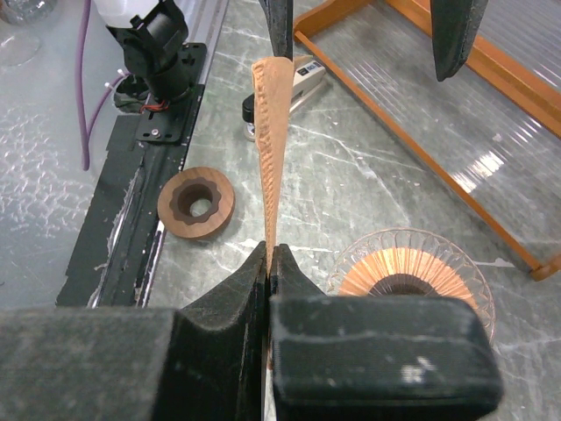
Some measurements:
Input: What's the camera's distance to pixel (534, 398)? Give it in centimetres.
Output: approximately 34.8 centimetres
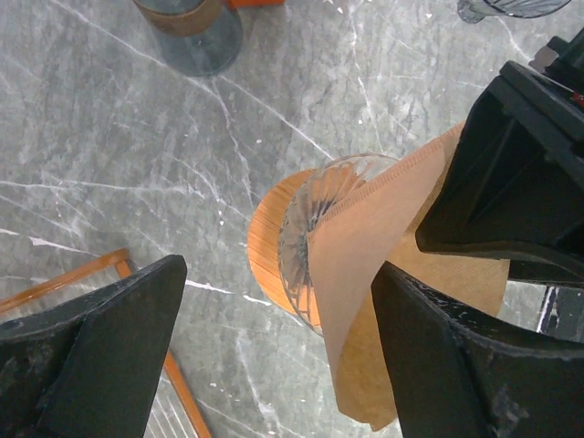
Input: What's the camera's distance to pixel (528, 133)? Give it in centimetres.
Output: approximately 11.5 centimetres
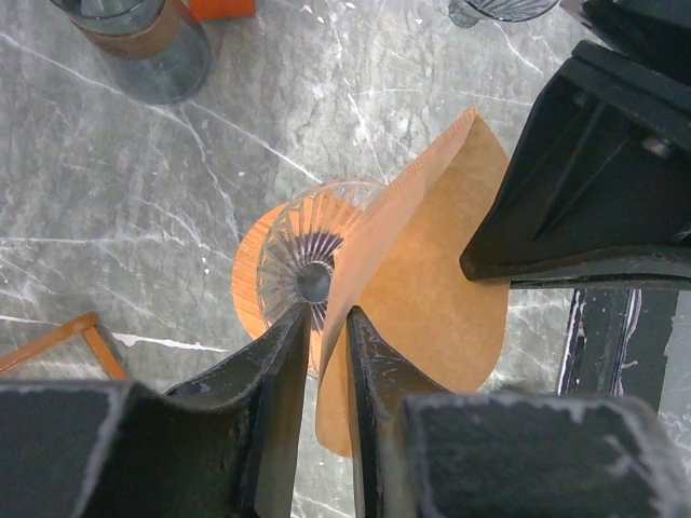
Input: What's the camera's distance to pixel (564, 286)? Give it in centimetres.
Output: approximately 14.4 centimetres
